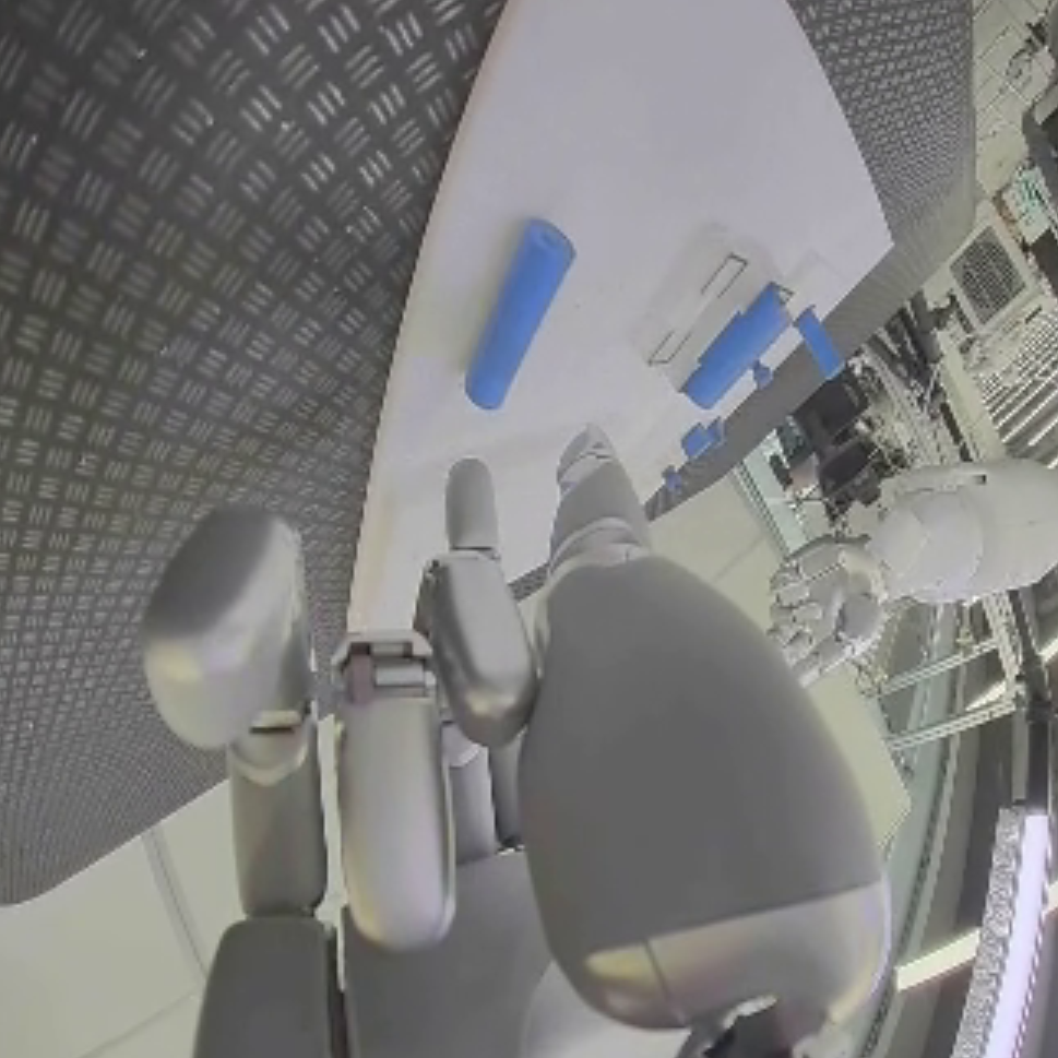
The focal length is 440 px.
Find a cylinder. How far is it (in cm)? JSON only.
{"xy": [522, 312], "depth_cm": 11.0}
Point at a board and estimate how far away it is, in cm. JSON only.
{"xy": [686, 96], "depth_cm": 9.2}
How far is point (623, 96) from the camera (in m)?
0.085
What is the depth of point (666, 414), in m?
0.296
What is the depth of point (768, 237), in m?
0.172
